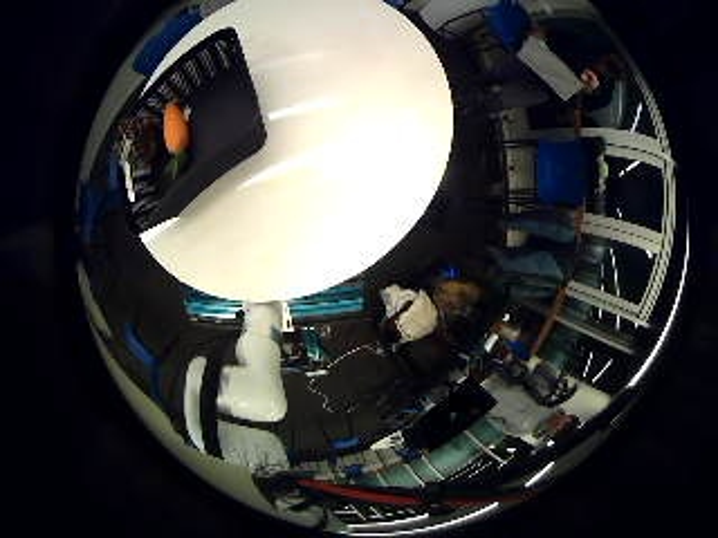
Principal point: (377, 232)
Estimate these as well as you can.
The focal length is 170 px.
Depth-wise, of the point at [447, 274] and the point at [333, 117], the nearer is the point at [333, 117].
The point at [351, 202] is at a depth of 39.0 cm.
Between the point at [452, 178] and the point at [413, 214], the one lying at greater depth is the point at [452, 178].
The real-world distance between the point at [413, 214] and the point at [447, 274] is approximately 91.9 cm.
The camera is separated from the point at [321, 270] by 38.8 cm.
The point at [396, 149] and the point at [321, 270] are 35.6 cm apart.
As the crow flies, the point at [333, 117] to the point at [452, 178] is 135.3 cm.
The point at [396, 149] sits 40.9 cm from the camera.
